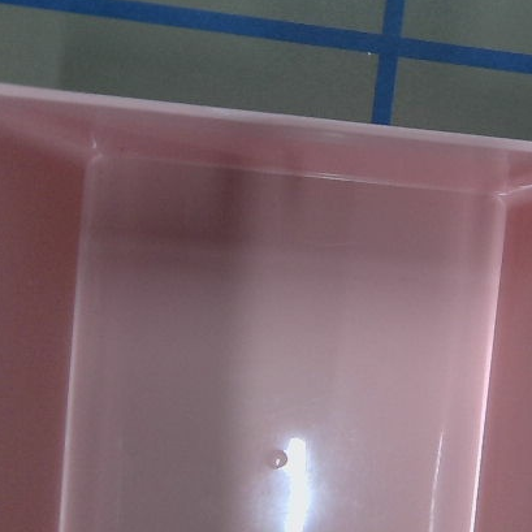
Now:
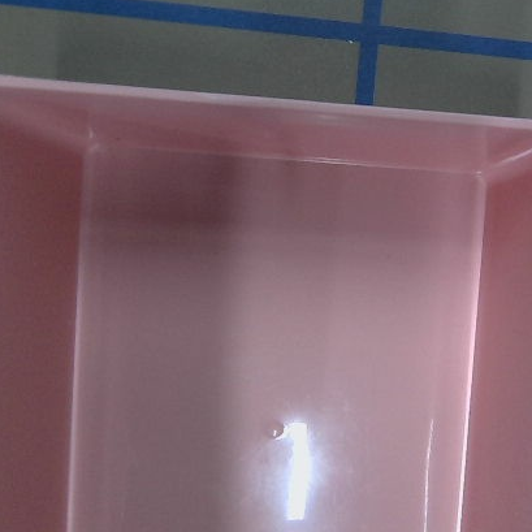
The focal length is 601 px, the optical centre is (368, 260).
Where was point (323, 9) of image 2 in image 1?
[341, 19]
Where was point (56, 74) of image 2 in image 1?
[59, 79]
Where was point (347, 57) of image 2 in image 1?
[365, 70]
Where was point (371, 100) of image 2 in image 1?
[388, 115]
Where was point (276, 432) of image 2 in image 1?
[279, 462]
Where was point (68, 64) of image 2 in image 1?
[72, 69]
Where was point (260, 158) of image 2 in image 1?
[271, 172]
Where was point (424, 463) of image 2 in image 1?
[433, 497]
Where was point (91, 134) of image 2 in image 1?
[94, 143]
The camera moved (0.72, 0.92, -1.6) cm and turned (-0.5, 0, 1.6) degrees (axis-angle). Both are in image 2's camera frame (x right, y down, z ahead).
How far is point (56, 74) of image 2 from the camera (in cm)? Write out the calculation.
In image 1: (59, 79)
Lens distortion: small
Corrected for the turn = (59, 79) rotated by (0.5, 0, -1.6) degrees = (53, 82)
Parallax in y = 82 - 74 = 8 px, too small to triangulate
Depth ~ 32.4 cm
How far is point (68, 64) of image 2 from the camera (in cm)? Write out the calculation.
In image 1: (72, 69)
Lens distortion: small
Corrected for the turn = (72, 69) rotated by (0.5, 0, -1.6) degrees = (66, 72)
Parallax in y = 72 - 64 = 8 px, too small to triangulate
Depth ~ 32.5 cm
